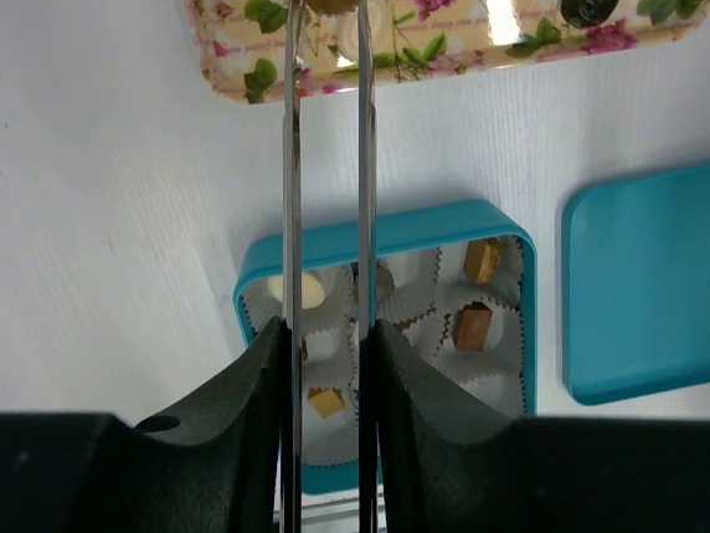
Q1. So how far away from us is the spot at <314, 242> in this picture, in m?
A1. 0.308

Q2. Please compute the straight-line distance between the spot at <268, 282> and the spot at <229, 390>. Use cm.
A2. 24.2

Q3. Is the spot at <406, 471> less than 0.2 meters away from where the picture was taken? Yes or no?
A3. yes

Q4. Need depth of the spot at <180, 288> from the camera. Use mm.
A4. 342

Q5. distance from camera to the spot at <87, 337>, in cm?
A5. 35.1

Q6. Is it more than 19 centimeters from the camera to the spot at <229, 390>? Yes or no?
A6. no

